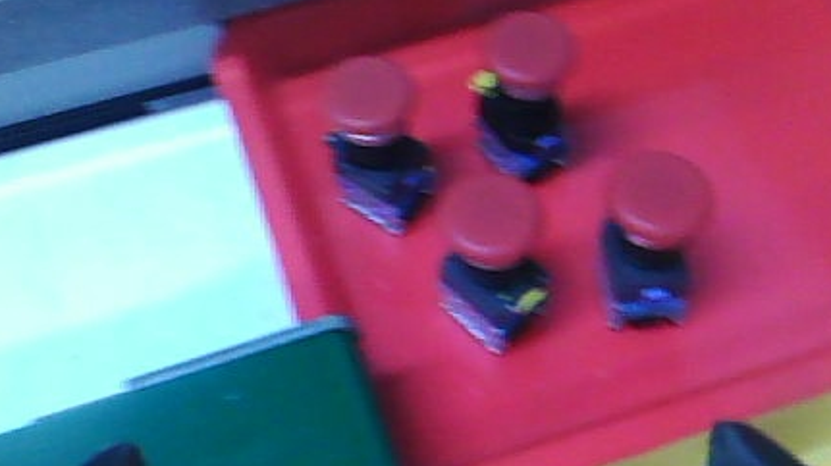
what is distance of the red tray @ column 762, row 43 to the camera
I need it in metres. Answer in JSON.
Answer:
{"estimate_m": 0.472}
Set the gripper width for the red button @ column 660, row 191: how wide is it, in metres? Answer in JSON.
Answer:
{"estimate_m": 0.035}
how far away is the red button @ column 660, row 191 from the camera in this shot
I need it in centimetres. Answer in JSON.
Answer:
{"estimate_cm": 33.8}
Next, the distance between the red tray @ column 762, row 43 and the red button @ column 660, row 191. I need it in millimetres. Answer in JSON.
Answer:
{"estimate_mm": 177}
